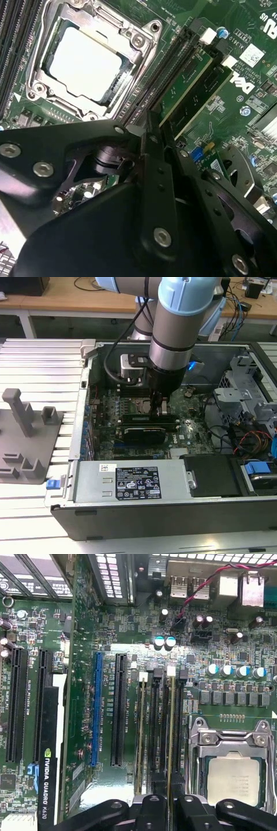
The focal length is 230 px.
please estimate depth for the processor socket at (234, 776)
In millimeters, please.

180 millimetres

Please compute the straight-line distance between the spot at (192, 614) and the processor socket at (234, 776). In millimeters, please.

140 millimetres

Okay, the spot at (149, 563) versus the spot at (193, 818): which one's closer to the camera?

The spot at (193, 818)

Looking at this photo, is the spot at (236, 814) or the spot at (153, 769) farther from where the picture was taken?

The spot at (153, 769)

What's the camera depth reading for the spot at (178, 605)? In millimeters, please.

191 millimetres

